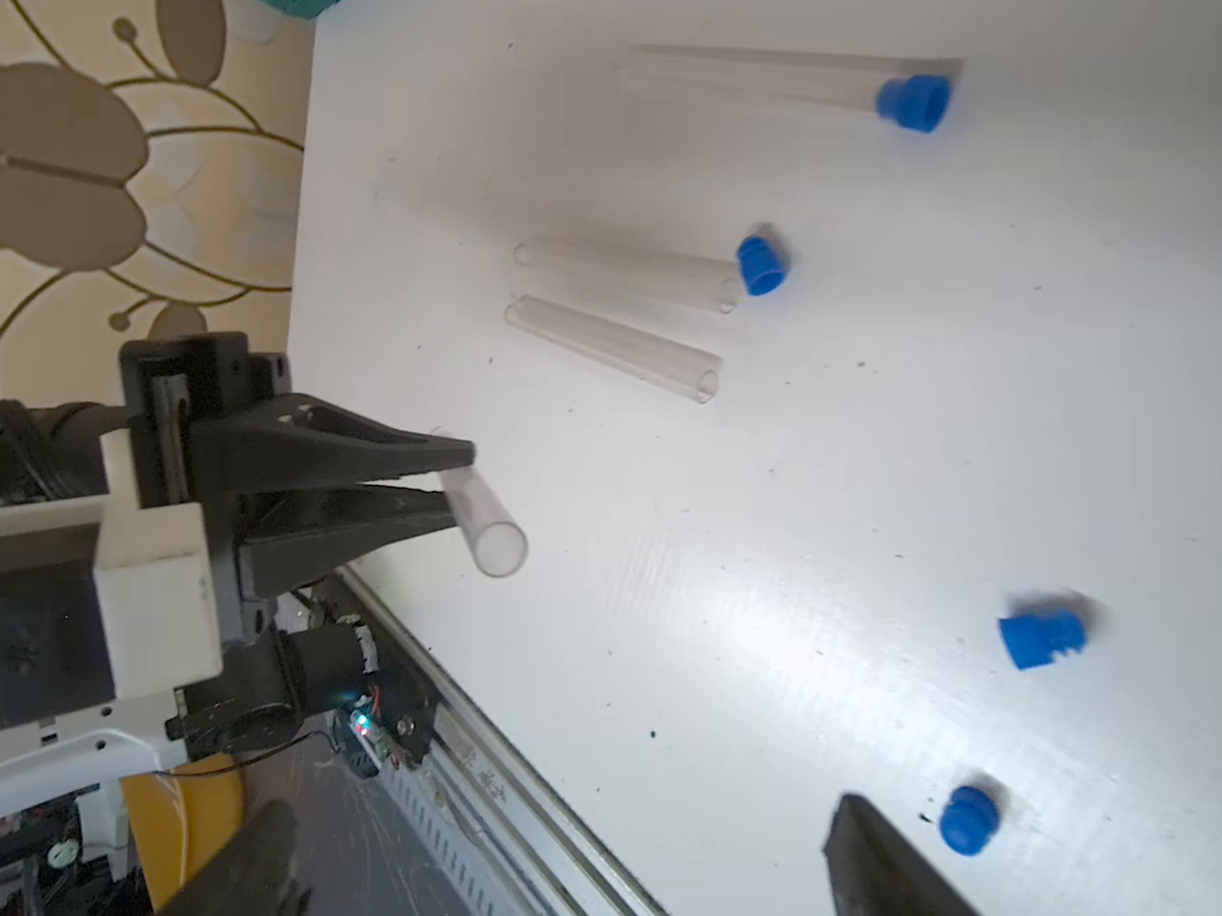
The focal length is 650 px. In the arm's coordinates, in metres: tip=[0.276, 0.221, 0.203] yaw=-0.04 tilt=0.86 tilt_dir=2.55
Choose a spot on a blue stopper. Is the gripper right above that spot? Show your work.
Blue stopper: at (911, 101)
Going straight down, the gripper lands at: (940, 603)
Gap right in the image ≈ -0.012 m
Gap up in the image ≈ 0.164 m
Image right, in the arm's axes = (cos(yaw), sin(yaw)) = (cos(-0.04), sin(-0.04)) = (0.999, -0.040)
Image up, in the arm's axes = (-sin(yaw), cos(yaw)) = (0.040, 0.999)
Move = gap right × image right + gap up × image up = -0.012 × (0.999, -0.040) + 0.164 × (0.040, 0.999) = (-0.005, 0.164) m
Target = tip + move = (0.276, 0.221) + (-0.005, 0.164) = (0.271, 0.385) m
Distance to move = √((-0.005)² + 0.164²) = 0.164 m
Lined up (within 0.02 m)? 0.164 ≥ 0.02, so no
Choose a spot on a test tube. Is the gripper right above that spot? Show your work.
Test tube: at (679, 367)
Going straight down, the gripper lands at: (940, 603)
Gap right in the image ≈ -0.112 m
Gap up in the image ≈ 0.086 m
Image right, in the arm's axes = (cos(yaw), sin(yaw)) = (cos(-0.04), sin(-0.04)) = (0.999, -0.040)
Image up, in the arm's axes = (-sin(yaw), cos(yaw)) = (0.040, 0.999)
Move = gap right × image right + gap up × image up = -0.112 × (0.999, -0.040) + 0.086 × (0.040, 0.999) = (-0.108, 0.090) m
Target = tip + move = (0.276, 0.221) + (-0.108, 0.090) = (0.168, 0.311) m
Distance to move = √((-0.108)² + 0.090²) = 0.141 m
Lined up (within 0.02 m)? 0.141 ≥ 0.02, so no
